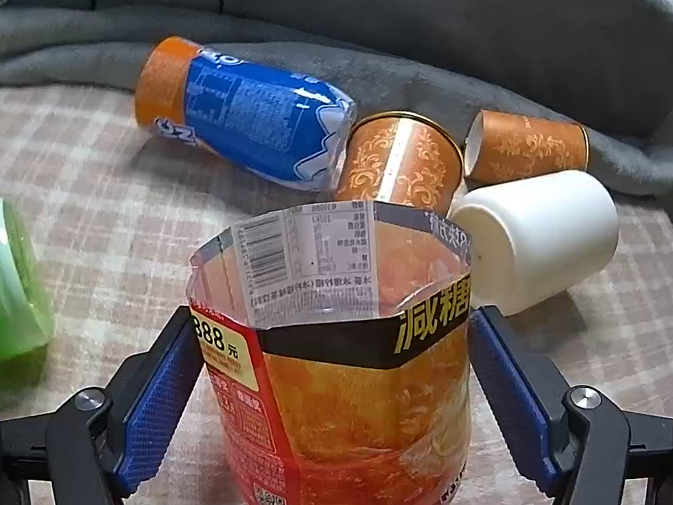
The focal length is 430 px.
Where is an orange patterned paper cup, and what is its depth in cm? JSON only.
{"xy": [402, 157], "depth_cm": 21.2}
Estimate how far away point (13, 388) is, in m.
0.13
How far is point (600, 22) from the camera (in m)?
0.31
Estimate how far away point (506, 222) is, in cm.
19.6
